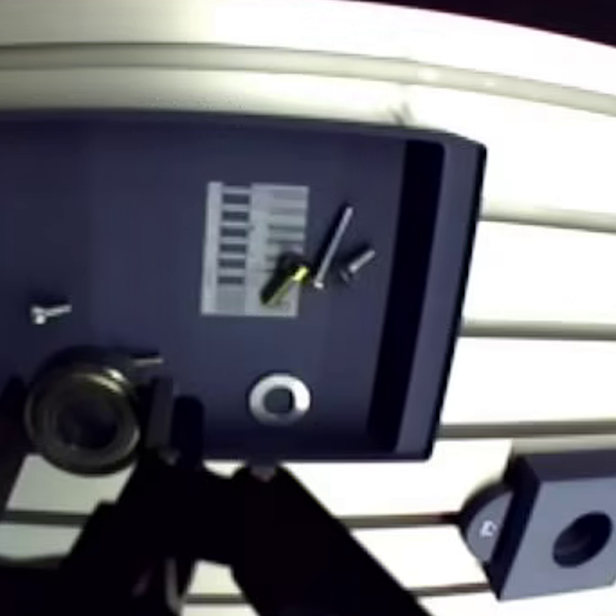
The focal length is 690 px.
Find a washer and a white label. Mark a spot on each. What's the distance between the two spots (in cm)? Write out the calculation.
Washer: pixel (276, 380), depth ≈ 26.8 cm
White label: pixel (256, 224), depth ≈ 24.5 cm
Gap across the image ≈ 5.8 cm
Depth gap = 26.8 - 24.5 = 2.3 cm
Total distance = √(gap across the image² + depth gap²) = √(5.8² + 2.3²) = 6.2 cm
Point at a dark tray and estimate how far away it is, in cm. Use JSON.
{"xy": [36, 204], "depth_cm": 24.0}
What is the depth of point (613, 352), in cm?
27.9
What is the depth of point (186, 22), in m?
0.222
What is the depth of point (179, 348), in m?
0.264
